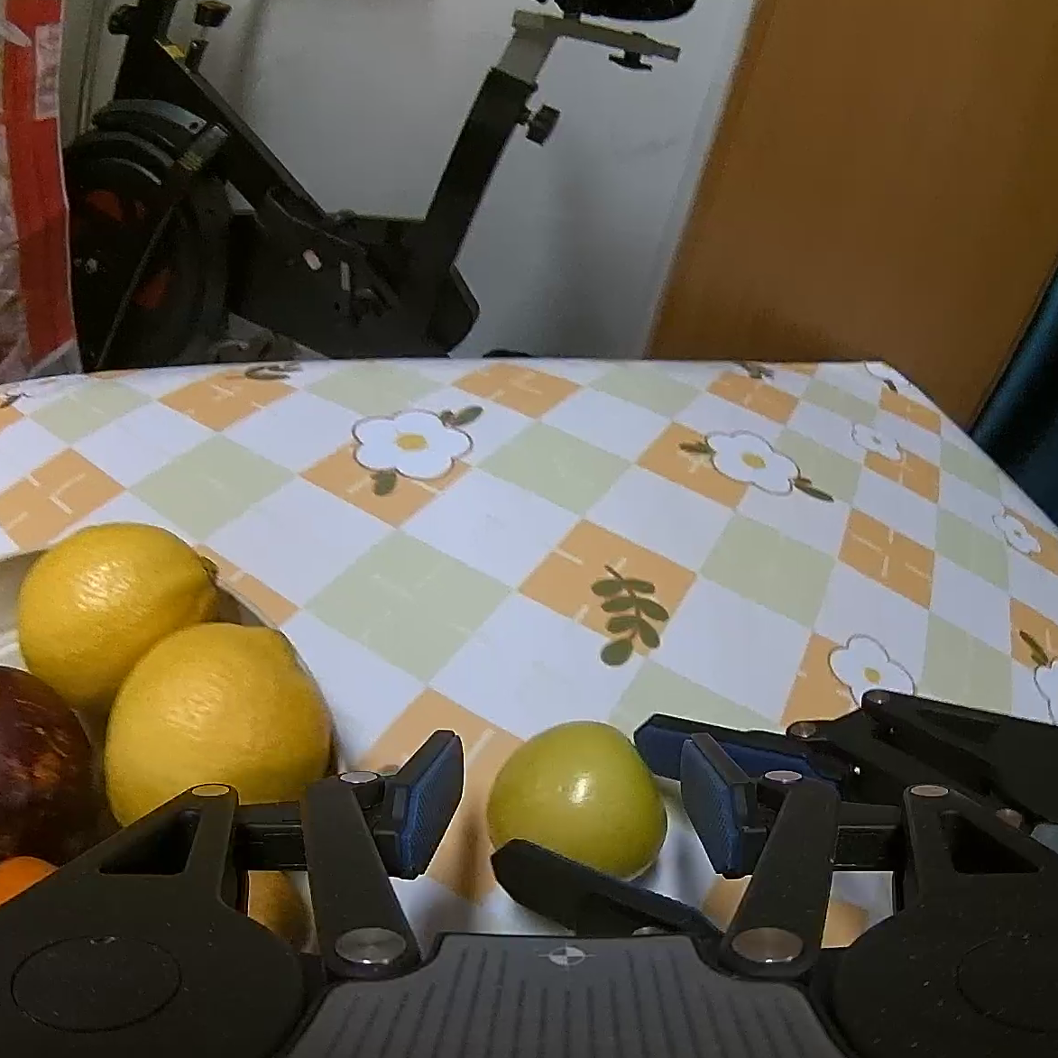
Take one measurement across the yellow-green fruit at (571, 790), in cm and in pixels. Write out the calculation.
Actual span ≈ 4.2 cm
Edge pixels: (498, 772), (665, 813)
Apparent span = √((665 − 498)² + (813 − 772)²) = 172 px
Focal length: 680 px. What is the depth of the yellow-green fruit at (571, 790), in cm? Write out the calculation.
Distance from the camera = focal length × actual span / apparent span = 680 × 4.2 / 172 = 16.6 cm
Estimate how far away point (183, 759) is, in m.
0.125
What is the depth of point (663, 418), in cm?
35.9
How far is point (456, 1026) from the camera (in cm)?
5.0
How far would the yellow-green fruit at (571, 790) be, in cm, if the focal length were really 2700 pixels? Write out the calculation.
Distance from the camera = focal length × actual span / apparent span = 2700 × 4.2 / 172 = 65.9 cm
